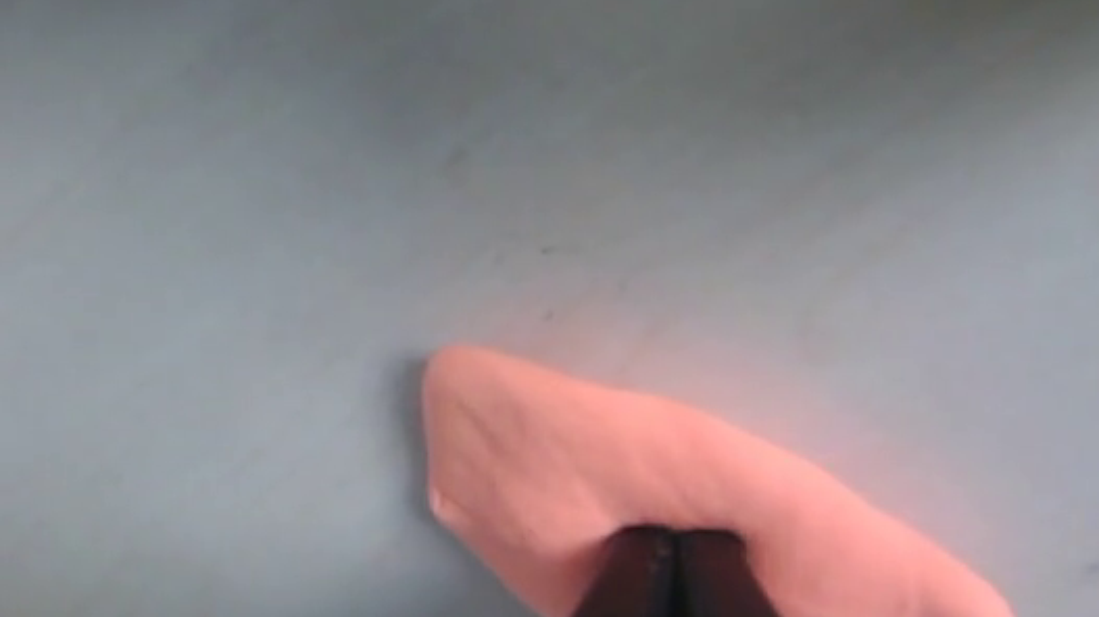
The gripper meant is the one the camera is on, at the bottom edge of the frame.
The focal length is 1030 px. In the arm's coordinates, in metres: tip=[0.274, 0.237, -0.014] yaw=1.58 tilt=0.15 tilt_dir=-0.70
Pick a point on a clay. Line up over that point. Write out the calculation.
Clay: pixel (549, 461)
Spot straight below the gripper: (680, 588)
Offset right in the image: about -0.015 m
Offset up in the image: about 0.020 m
Image right, in the arm's axes = (cos(yaw), sin(yaw)) = (cos(1.58), sin(1.58)) = (-0.009, 1.000)
Image up, in the arm's axes = (-sin(yaw), cos(yaw)) = (-1.000, -0.009)
Move = offset right * image right + offset up * image up = -0.015 * (-0.009, 1.000) + 0.020 * (-1.000, -0.009) = (-0.020, -0.015) m
Target = tip + move = (0.274, 0.237) + (-0.020, -0.015) = (0.254, 0.222) m
Distance to move = sqrt((-0.020)^2 + (-0.015)^2) = 0.025 m
Already lined up (within 0.02 m)? 0.025 >= 0.02, so no
